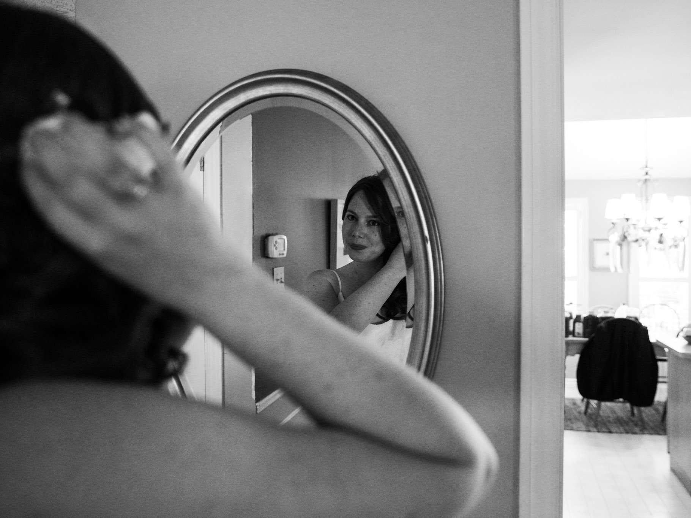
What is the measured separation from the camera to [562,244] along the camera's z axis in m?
1.19

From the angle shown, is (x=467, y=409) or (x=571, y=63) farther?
(x=571, y=63)

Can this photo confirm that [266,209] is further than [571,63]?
No

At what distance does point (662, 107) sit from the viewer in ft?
12.7

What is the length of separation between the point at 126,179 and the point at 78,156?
0.08 ft

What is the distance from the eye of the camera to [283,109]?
4.22ft

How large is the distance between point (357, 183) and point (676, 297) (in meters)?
6.74

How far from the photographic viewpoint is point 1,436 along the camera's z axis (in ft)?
1.08

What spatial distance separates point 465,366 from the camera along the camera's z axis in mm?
1221

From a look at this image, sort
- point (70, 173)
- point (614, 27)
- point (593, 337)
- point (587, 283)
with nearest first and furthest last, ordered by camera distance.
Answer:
point (70, 173)
point (614, 27)
point (593, 337)
point (587, 283)

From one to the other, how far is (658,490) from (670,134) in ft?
11.8

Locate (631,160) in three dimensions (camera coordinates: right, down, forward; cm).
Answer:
(317, -109, 643)

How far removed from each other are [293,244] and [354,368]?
943 mm

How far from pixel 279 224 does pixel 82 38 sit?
37.6 inches

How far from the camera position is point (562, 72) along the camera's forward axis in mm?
1207

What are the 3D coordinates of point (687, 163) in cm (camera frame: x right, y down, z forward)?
(379, -106, 644)

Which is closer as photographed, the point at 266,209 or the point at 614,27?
the point at 266,209

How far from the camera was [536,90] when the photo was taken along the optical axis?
3.92 ft

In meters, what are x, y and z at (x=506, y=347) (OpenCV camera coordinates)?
(0.34, 0.18, 1.21)

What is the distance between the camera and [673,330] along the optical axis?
21.7 feet

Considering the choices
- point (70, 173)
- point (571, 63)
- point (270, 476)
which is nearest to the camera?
point (70, 173)

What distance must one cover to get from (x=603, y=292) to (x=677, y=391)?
3409mm

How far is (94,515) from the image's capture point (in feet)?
1.06
